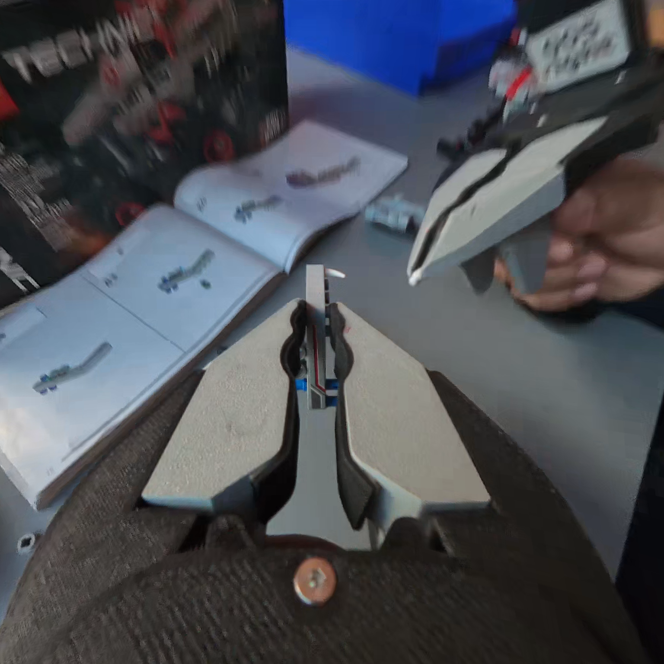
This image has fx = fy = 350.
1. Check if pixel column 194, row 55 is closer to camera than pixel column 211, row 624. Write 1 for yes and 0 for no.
0
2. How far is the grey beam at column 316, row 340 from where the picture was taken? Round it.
14 cm, roughly.
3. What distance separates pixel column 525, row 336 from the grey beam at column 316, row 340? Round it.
It's about 17 cm.
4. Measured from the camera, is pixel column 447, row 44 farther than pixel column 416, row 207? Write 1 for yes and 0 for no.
1
